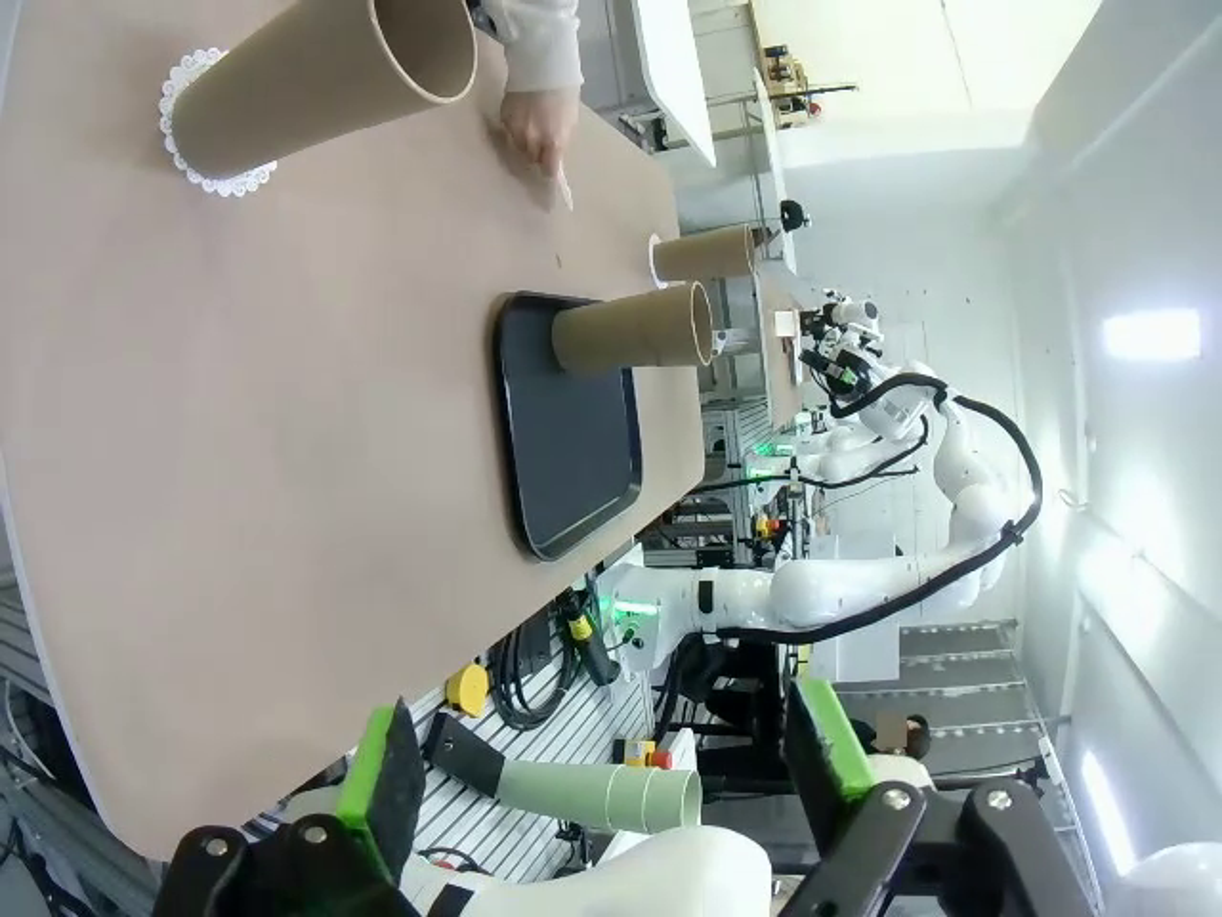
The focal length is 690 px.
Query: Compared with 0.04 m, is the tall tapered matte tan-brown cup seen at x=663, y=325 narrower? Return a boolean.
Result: false
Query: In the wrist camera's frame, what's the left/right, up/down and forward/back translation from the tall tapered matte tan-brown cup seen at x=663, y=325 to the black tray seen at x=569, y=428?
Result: 0.096 m to the left / 0.096 m down / 0.090 m forward
